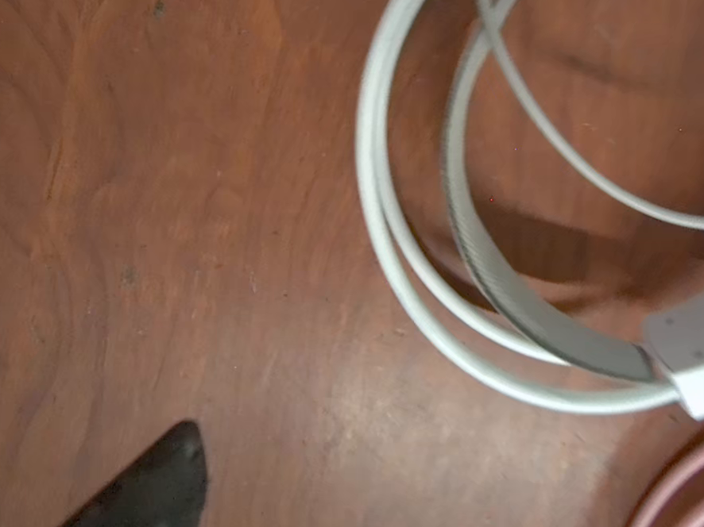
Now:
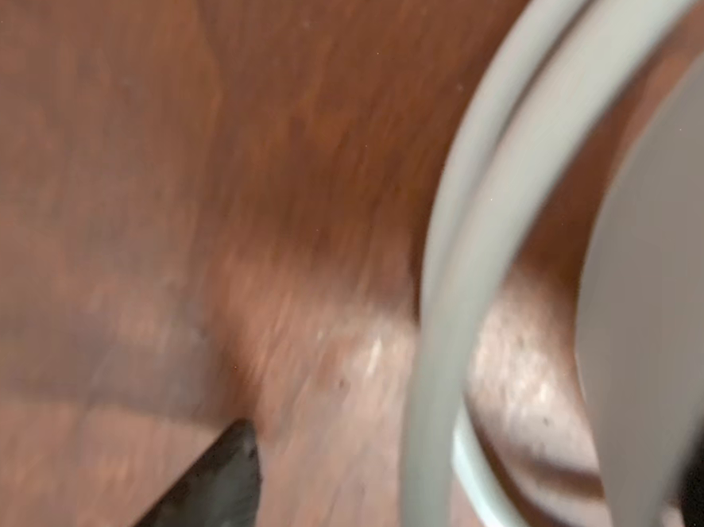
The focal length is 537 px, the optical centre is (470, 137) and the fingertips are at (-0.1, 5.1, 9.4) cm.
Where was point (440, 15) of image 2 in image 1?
[370, 4]
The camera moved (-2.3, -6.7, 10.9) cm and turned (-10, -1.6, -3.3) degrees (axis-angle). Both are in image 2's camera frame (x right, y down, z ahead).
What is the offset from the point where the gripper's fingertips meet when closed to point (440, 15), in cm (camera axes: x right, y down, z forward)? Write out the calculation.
Match in image 1: (370, 4)
Lens distortion: small, but non-square pixels can throw off triangulation
Depth by eye ≈ 8.5 cm
Right of the camera = (x − centre x) × depth ÷ focal length = (440 − 470) × 8.5 ÷ 537 = -0.5 cm
Down from the camera = (y − centre y) × depth ÷ focal length = (15 − 137) × 8.5 ÷ 537 = -1.9 cm
Offset = (right, down, depth) − fingertips = (-0.5, -1.9, 8.5) − (-0.1, 5.1, 9.4) = (-0.4, -7.0, -0.9) cm
If I closed now, would that point be between the fingertips? no
